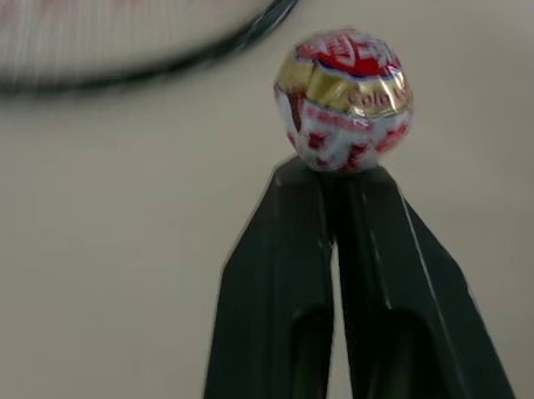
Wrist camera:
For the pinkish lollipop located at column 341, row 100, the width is 0.022 metres.
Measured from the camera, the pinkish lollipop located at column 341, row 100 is 0.076 metres away.
